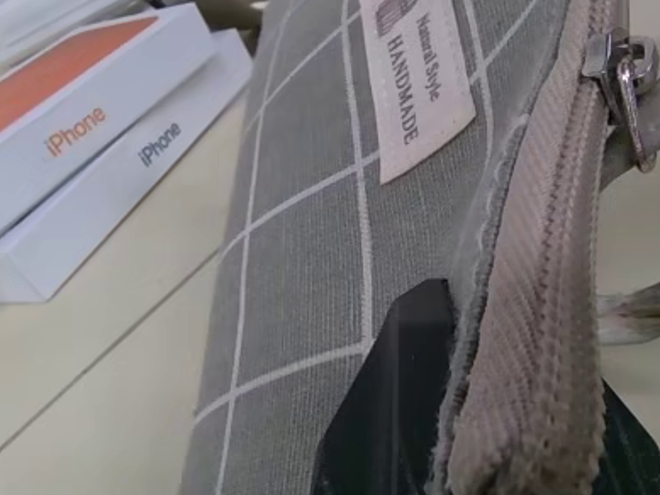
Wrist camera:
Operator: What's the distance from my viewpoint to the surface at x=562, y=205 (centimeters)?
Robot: 6.7 cm
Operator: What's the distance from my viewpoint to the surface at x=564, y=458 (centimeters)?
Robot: 5.5 cm
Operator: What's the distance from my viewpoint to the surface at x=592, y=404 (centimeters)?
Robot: 5.9 cm
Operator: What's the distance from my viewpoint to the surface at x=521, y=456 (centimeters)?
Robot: 5.5 cm
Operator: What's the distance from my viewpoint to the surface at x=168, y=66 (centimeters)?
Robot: 30.5 cm
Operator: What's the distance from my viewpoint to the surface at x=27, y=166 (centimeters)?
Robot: 25.6 cm
